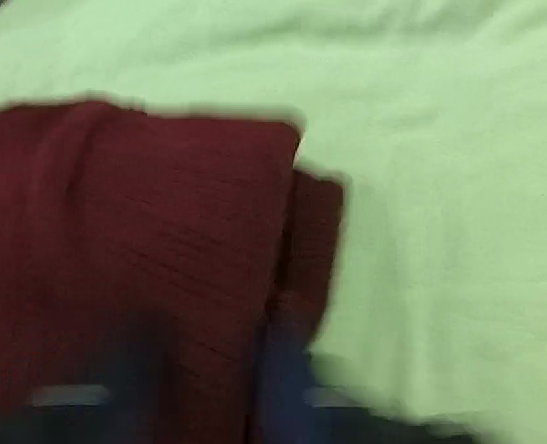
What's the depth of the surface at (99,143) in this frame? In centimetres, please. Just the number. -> 16.0
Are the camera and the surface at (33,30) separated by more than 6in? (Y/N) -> Y
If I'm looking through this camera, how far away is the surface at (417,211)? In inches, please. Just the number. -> 6.2
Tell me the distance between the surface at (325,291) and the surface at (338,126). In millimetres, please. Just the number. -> 79
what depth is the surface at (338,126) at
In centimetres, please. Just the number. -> 18.5
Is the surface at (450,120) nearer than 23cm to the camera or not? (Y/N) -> Y
